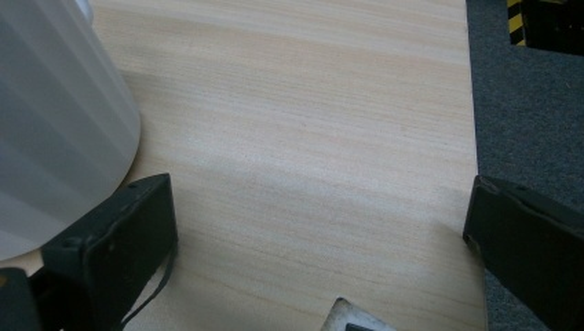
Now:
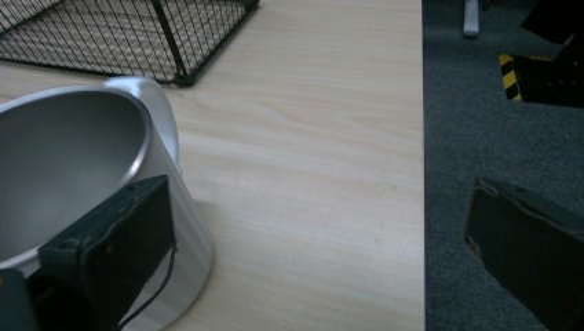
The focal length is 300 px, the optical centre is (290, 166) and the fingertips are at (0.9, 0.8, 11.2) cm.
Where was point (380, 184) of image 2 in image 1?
[406, 57]
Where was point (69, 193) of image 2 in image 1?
out of view
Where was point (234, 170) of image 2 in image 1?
[188, 35]
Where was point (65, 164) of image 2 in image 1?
out of view
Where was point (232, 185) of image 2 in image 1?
[182, 53]
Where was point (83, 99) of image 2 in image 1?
out of view
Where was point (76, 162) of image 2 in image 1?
out of view
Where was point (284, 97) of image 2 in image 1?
out of view
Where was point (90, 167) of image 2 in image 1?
out of view
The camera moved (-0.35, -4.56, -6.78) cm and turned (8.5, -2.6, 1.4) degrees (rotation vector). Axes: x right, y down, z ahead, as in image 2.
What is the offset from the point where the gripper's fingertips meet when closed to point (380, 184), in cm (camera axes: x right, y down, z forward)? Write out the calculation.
Match in image 1: (406, 57)
Lens distortion: small
Corrected for the turn = (406, 57) rotated by (-8.5, 2.6, -1.4) degrees = (415, 101)
Shift in y = 101 - 184 = -83 px
Pixels from centre = 101 - 166 = -65 px
Depth = (focal length * move down - pixels from centre * move ahead) / shift = (300 * (-4.56) - (-65) * (-6.78)) / (-83) = (-1368 - 440.7) / (-83) = -1808.7 / (-83) = 21.8 cm
Right of the camera = (x - centre x) * depth / focal length = (380 - 290) * 21.8 / 300 = 6.5 cm
Down from the camera = (y - centre y) * depth / focal length = (184 - 166) * 21.8 / 300 = 1.3 cm
From the fingertips = (right, down, depth) - fingertips = (6.5, 1.3, 21.8) - (0.9, 0.8, 11.2) = (5.6, 0.5, 10.6) cm
Is that point where the fingertips would close? no
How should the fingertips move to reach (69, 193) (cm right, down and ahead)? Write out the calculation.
Match in image 1: out of view, so can't triangulate
Depth by eye: about 15.2 cm
Right of the camera = (x - centre x) * depth / focal length = (69 - 290) * 15.2 / 300 = -11.2 cm
Down from the camera = (y - centre y) * depth / focal length = (193 - 166) * 15.2 / 300 = 1.4 cm
From the fingertips = (right, down, depth) - fingertips = (-11.2, 1.4, 15.2) - (0.9, 0.8, 11.2) = (-12.1, 0.6, 4.0) cm
Is that point where the fingertips would close? no
